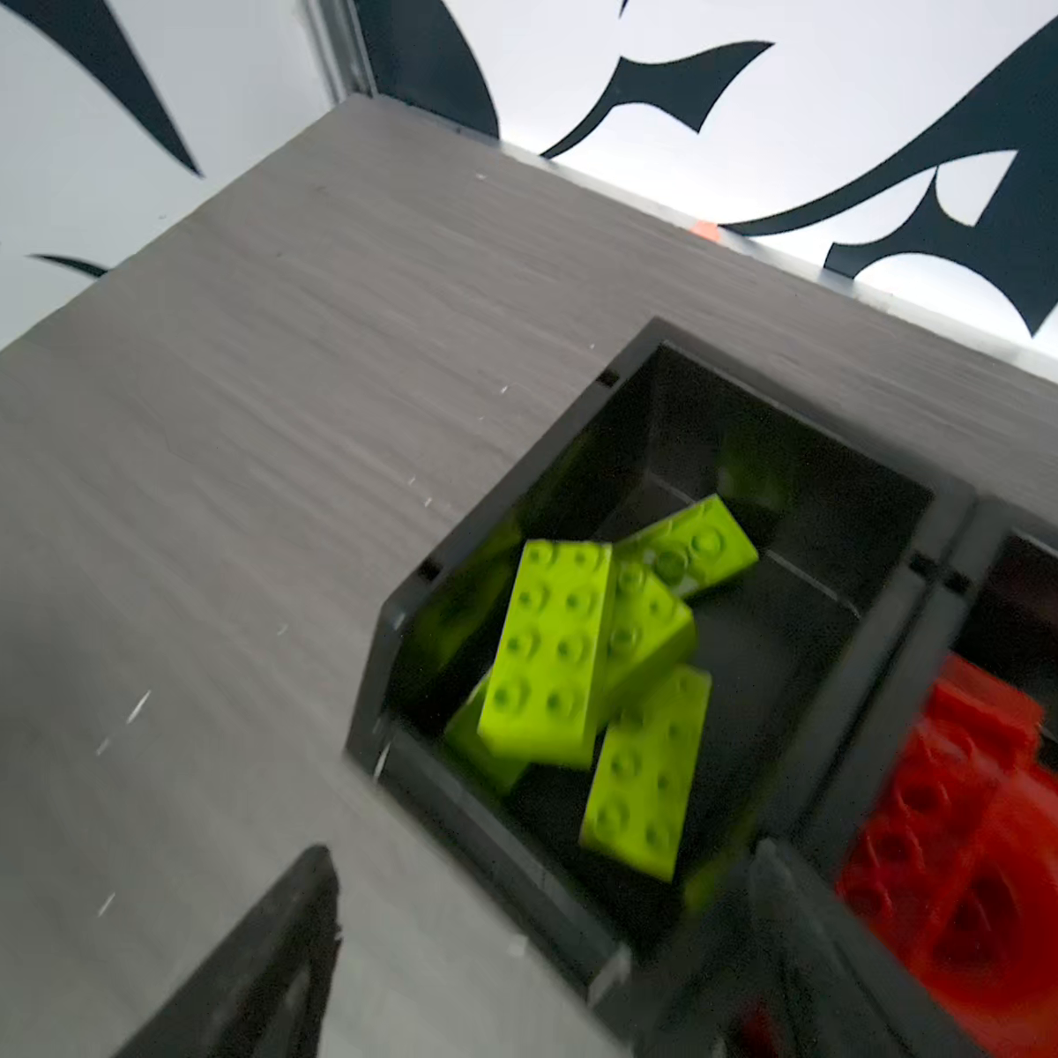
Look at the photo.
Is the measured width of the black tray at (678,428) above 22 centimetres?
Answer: No.
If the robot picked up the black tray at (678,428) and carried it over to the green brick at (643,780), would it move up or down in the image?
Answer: down
